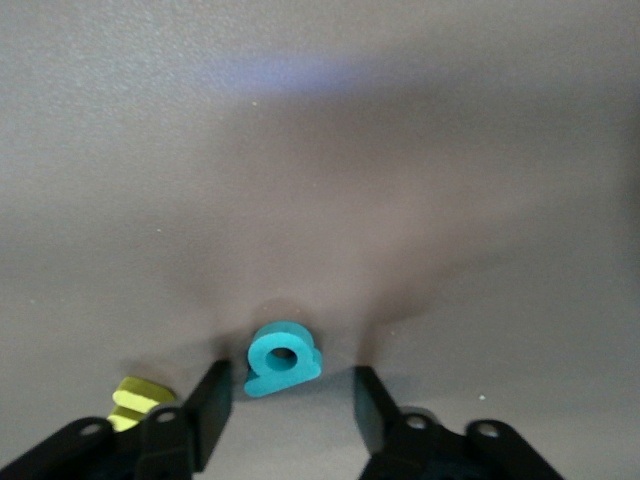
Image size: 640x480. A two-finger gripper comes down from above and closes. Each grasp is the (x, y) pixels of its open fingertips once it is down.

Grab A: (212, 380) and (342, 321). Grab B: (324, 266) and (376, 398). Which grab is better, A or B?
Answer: A

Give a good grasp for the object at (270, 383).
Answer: [[243, 306], [304, 396]]

